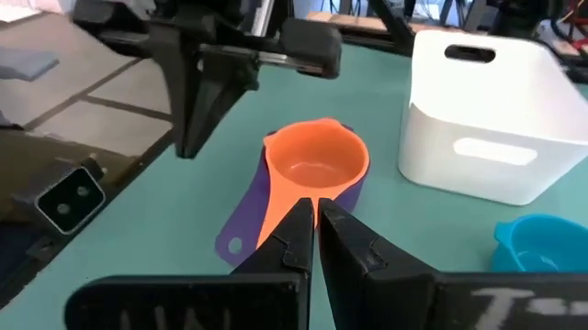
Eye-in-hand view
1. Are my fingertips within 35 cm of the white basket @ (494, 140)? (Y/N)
Y
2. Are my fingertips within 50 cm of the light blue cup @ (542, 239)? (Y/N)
Y
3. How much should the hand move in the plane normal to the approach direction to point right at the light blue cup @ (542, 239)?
right: 17.4 cm / down: 7.4 cm
